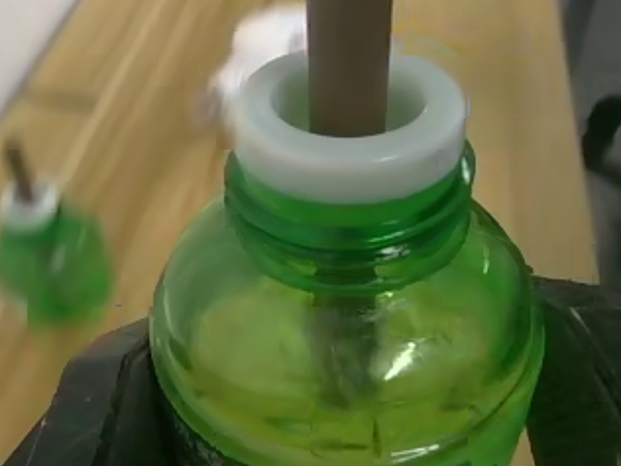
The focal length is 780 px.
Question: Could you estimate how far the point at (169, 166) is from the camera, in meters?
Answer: It's about 0.333 m away.

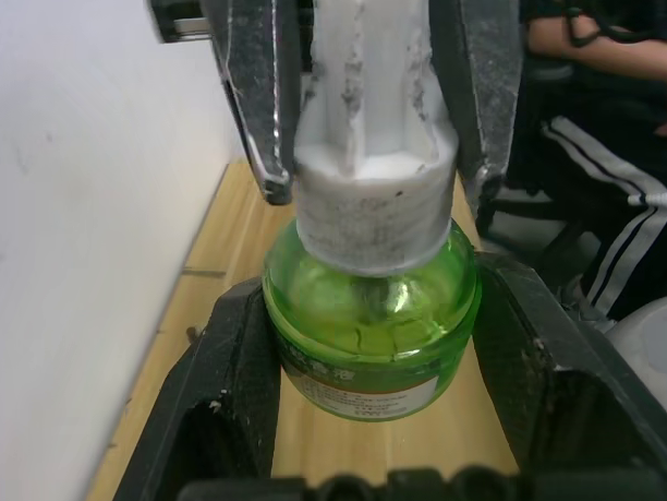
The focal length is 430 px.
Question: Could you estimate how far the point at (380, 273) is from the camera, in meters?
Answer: It's about 0.067 m away.

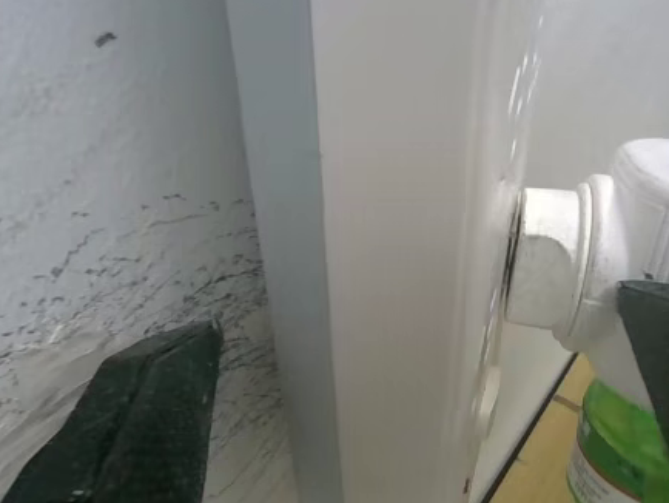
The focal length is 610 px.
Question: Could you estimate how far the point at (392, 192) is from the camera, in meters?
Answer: It's about 0.082 m away.

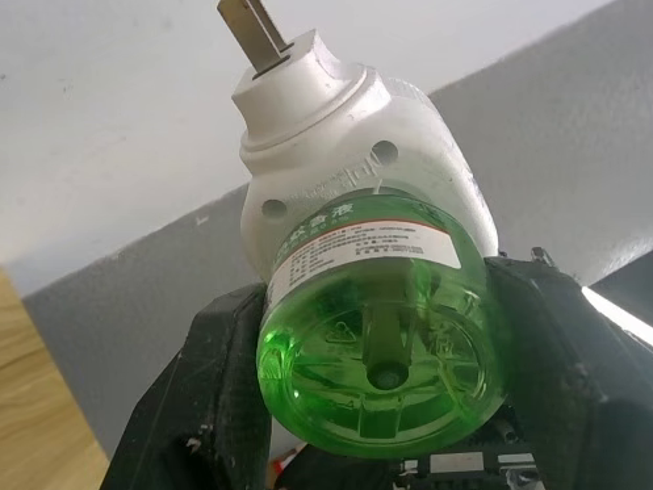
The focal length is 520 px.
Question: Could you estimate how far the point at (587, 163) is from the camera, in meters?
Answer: It's about 0.703 m away.

